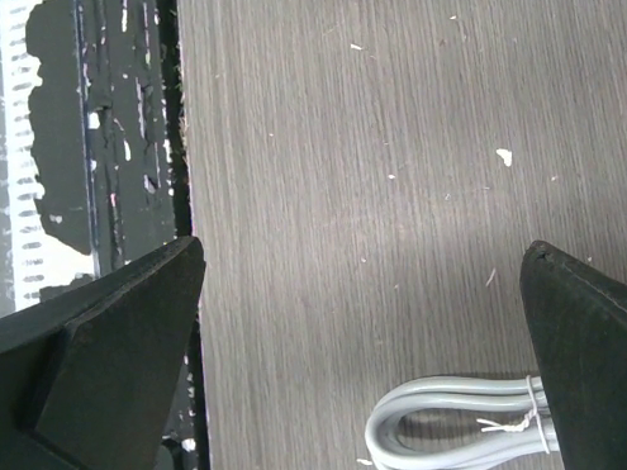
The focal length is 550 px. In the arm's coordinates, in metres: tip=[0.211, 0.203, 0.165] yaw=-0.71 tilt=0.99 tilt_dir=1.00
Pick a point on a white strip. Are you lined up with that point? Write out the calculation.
White strip: at (48, 264)
Spot straight below the gripper: (422, 245)
Offset right in the picture ≈ -0.248 m
Offset up in the picture ≈ -0.012 m
Picture right, in the arm's axes = (cos(yaw), sin(yaw)) = (cos(-0.71), sin(-0.71)) = (0.758, -0.652)
Picture up, in the arm's axes = (-sin(yaw), cos(yaw)) = (0.652, 0.758)
Move = offset right × picture right + offset up × picture up = -0.248 × (0.758, -0.652) + (-0.012) × (0.652, 0.758) = (-0.196, 0.153) m
Target = tip + move = (0.211, 0.203) + (-0.196, 0.153) = (0.015, 0.356) m
Distance to move = √((-0.196)² + 0.153²) = 0.249 m
Lined up (within 0.02 m)? 0.249 ≥ 0.02, so no
